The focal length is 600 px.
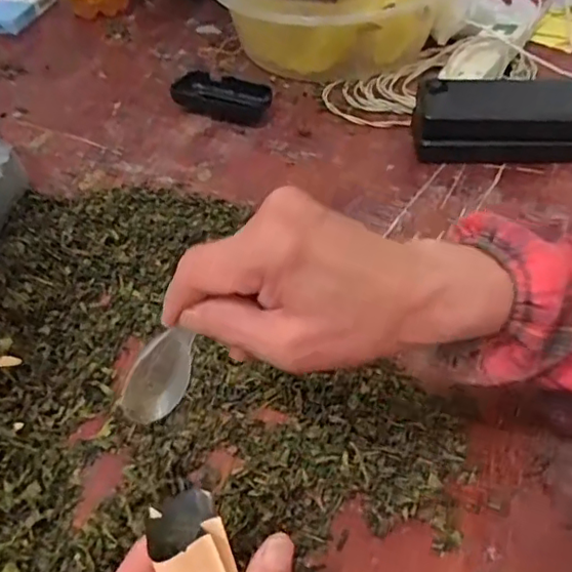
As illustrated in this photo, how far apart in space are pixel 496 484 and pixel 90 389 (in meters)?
0.27

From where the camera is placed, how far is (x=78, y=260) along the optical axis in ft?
1.58

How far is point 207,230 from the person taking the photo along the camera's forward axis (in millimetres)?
515

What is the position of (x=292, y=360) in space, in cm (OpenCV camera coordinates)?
(0.3, 3.3, 26.4)

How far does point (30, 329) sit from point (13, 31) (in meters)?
0.56

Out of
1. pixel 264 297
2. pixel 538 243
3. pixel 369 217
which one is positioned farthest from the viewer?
pixel 369 217

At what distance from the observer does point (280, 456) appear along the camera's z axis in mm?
380

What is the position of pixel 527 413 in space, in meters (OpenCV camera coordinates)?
(0.159, 0.084, 0.396)

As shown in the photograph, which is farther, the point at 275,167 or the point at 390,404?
the point at 275,167

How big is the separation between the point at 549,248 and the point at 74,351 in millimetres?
329

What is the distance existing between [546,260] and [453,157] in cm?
31.4

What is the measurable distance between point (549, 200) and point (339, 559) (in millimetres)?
372

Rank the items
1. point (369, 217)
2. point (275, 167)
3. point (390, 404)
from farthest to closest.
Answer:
point (275, 167)
point (369, 217)
point (390, 404)

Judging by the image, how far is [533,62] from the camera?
67.4cm

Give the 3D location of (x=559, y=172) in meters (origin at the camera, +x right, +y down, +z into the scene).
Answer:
(0.260, -0.108, 0.571)

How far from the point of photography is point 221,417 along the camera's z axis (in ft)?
1.33

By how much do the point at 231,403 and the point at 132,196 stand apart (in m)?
0.25

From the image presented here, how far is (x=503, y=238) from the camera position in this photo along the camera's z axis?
304mm

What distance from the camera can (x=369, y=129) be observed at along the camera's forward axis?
63.0cm

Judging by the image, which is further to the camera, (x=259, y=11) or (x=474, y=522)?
(x=259, y=11)

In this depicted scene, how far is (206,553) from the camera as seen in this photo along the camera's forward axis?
253 mm

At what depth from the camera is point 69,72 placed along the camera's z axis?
72.9 cm

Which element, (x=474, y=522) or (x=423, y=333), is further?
(x=474, y=522)
